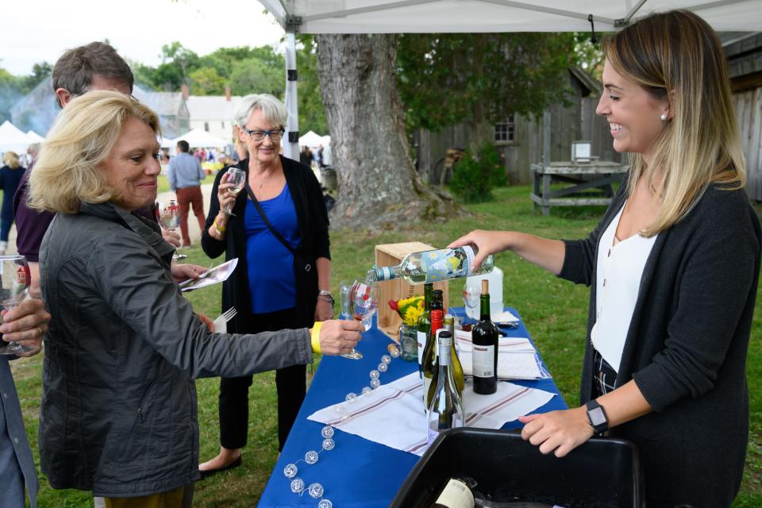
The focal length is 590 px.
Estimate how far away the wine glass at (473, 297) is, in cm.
291.7
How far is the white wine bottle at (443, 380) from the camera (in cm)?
195.1
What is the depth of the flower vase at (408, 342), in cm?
264.1
